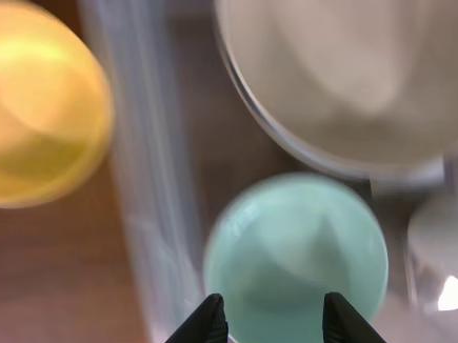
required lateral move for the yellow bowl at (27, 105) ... left
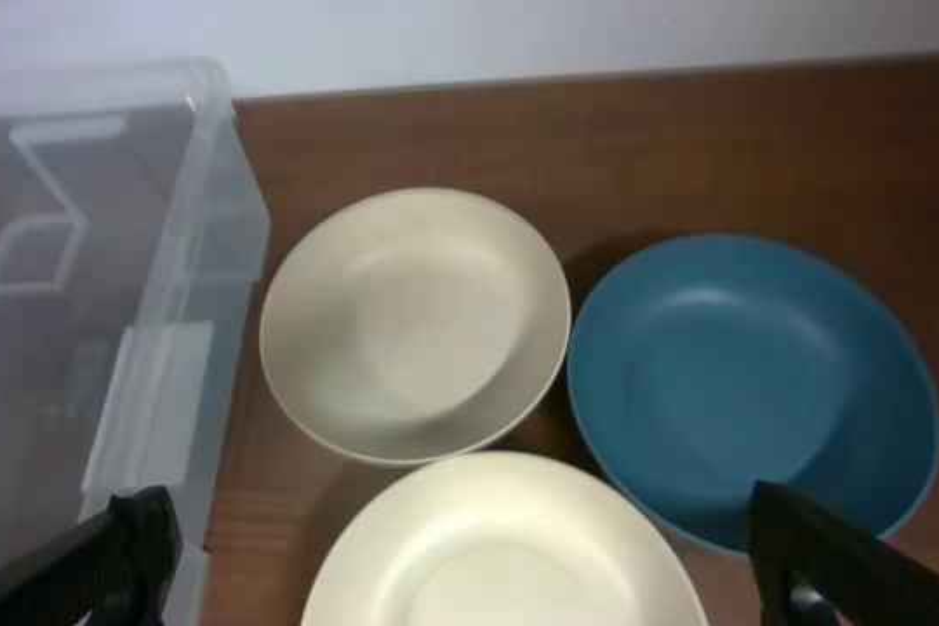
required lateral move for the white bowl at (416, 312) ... left
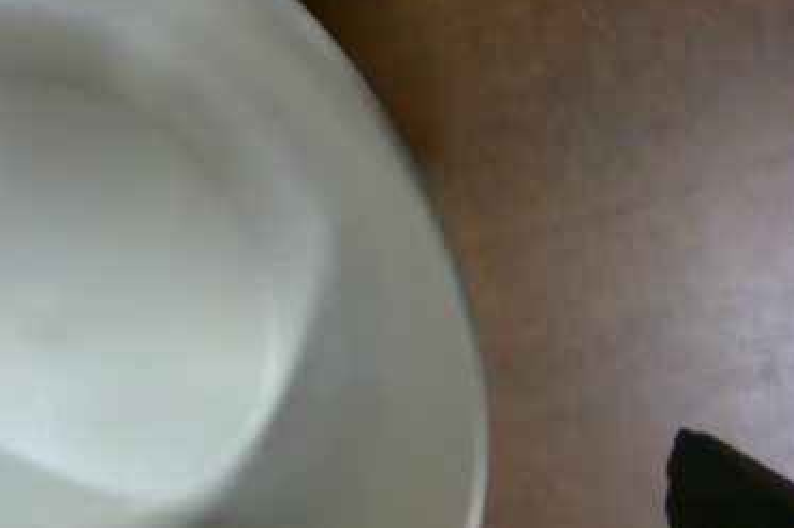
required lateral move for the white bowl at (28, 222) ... left
